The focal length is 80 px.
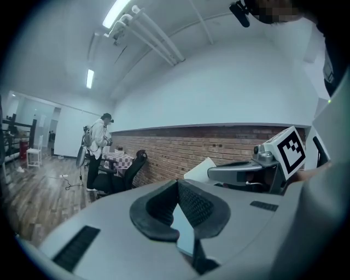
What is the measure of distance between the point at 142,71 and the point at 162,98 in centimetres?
152.0

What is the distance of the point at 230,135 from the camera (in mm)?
825

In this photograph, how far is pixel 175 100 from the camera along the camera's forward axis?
1196 mm

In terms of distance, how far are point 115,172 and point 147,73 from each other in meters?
2.612

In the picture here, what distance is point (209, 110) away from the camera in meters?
0.877

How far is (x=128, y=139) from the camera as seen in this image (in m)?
2.198

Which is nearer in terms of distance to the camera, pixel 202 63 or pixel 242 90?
pixel 242 90

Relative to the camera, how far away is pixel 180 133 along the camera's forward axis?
3.983 ft

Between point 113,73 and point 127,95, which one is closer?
point 113,73

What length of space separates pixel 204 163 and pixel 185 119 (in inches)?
36.21

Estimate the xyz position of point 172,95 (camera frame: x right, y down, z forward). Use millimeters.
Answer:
(-63, -717, 1261)

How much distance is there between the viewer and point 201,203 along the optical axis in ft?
0.203

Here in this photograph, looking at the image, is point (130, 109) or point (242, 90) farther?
point (130, 109)

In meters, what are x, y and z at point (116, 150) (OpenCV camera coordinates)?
(-1.668, 0.327, 2.038)

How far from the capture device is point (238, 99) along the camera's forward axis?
701 millimetres

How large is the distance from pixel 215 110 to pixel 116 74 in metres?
3.154

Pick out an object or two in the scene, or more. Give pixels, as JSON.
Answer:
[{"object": "person", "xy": [97, 151]}]

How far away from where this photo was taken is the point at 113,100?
3399 millimetres
